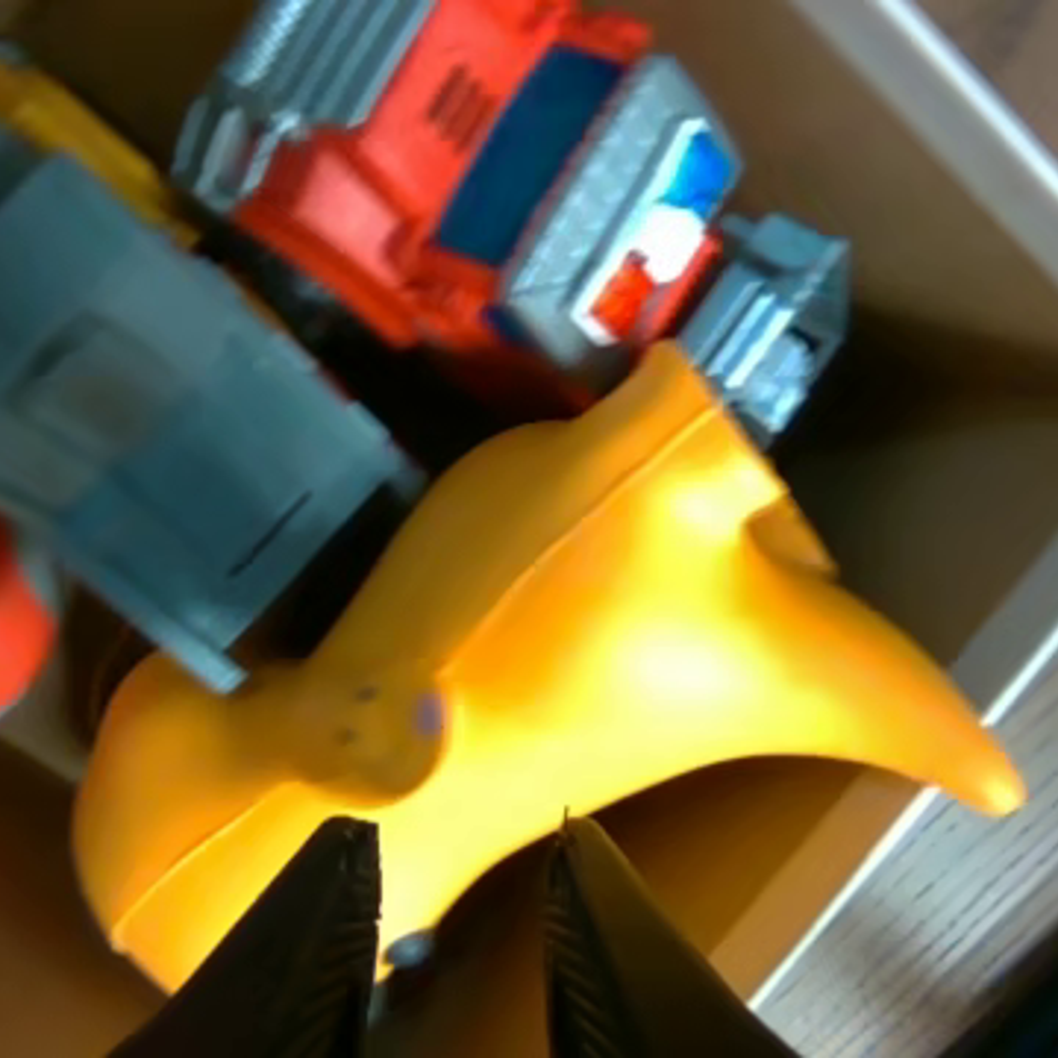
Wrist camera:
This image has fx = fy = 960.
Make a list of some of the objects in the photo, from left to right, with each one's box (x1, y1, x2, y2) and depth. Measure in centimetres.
orange rubber toy: [73, 344, 1026, 990]; 12.7 cm
red toy truck: [173, 0, 741, 414]; 12.8 cm

